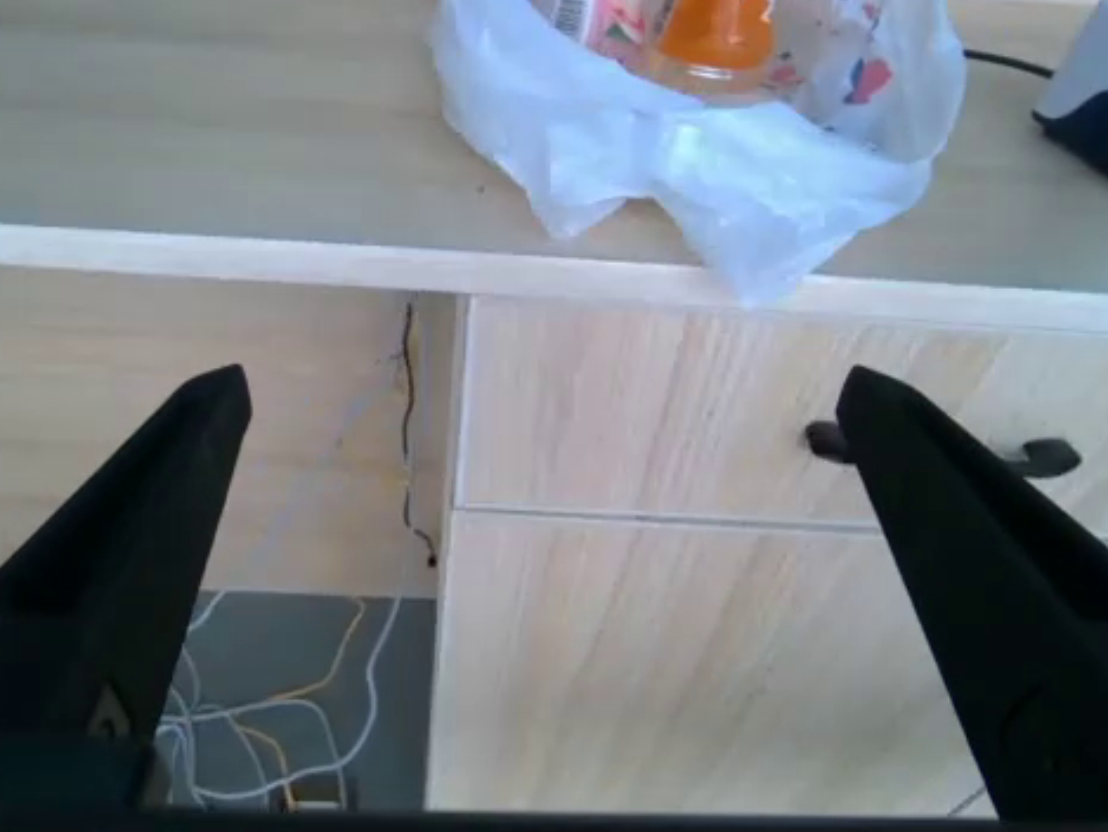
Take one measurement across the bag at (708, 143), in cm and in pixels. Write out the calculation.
Real span ≈ 20.9 cm
Edge pixels: (468, 143), (943, 143)
Span in the image = 943 - 468 = 475 px
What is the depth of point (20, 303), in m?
0.888
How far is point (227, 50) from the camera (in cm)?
45.5
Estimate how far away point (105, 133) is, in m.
0.363
